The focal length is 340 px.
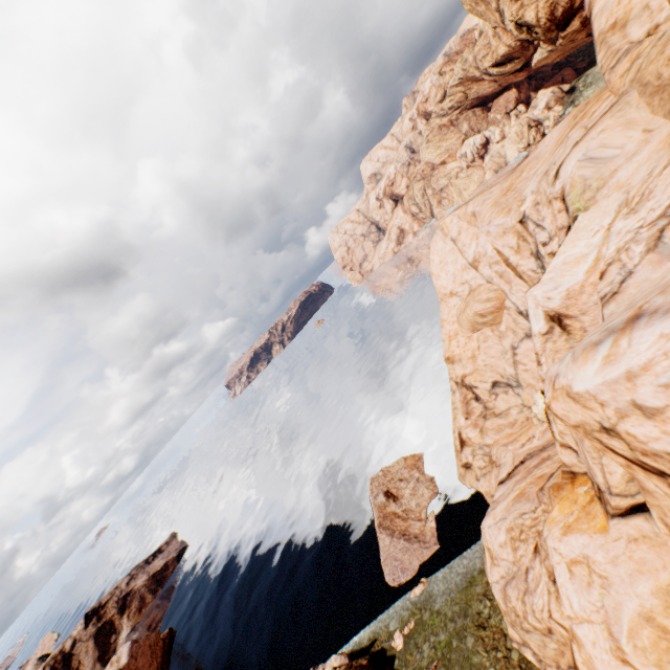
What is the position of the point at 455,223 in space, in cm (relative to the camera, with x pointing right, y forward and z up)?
(1046, 2898, 965)

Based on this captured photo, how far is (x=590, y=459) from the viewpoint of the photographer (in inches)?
492

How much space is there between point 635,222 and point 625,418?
8.73m

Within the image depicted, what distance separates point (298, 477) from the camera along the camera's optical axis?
63.1m

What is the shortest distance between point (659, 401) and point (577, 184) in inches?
507

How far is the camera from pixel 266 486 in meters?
72.6

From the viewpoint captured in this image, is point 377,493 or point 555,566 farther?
point 377,493

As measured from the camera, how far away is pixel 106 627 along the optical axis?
72625 mm

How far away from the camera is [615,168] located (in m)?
14.0

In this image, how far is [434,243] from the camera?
106ft

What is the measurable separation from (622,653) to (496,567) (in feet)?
29.1

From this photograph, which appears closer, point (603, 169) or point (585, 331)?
point (585, 331)

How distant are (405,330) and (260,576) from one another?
51883 mm

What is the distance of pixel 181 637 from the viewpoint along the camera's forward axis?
54.7 metres

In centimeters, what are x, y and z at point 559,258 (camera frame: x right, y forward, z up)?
(954, 1423, 327)

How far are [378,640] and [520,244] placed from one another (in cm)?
3268

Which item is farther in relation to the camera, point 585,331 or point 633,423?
point 585,331

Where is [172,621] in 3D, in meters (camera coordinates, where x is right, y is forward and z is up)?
(-29.82, 61.38, -52.46)

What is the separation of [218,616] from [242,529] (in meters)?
16.2

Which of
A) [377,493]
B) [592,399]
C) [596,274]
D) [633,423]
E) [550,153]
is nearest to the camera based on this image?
[633,423]

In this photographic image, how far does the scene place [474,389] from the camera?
34.5 meters

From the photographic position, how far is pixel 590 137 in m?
14.9

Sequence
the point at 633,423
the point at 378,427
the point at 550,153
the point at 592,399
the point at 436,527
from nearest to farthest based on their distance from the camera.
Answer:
the point at 633,423
the point at 592,399
the point at 550,153
the point at 436,527
the point at 378,427
